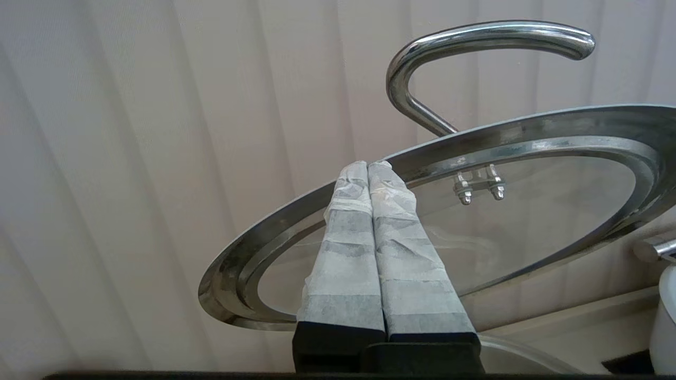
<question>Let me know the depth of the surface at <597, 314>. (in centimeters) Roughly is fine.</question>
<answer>49</answer>
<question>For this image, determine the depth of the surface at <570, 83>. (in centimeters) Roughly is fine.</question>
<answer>41</answer>
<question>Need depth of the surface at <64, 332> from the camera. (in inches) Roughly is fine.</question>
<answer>16</answer>
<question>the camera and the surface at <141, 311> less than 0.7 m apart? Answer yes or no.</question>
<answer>Yes</answer>
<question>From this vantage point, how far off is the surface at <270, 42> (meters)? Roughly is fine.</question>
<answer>0.34</answer>
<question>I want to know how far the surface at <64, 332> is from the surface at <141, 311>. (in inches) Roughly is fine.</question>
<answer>4</answer>
